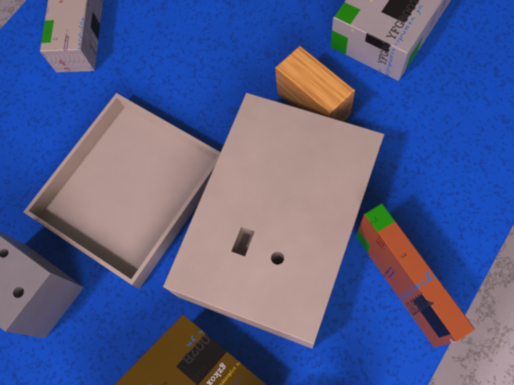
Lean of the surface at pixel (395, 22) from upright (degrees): 90 deg
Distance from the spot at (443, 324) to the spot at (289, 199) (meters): 0.161 m
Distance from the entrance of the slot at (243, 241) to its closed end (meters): 0.022 m
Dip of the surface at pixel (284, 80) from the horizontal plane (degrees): 90 deg
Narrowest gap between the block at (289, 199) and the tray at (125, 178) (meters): 0.008 m
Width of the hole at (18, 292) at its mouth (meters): 0.010 m
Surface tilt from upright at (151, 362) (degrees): 68 deg
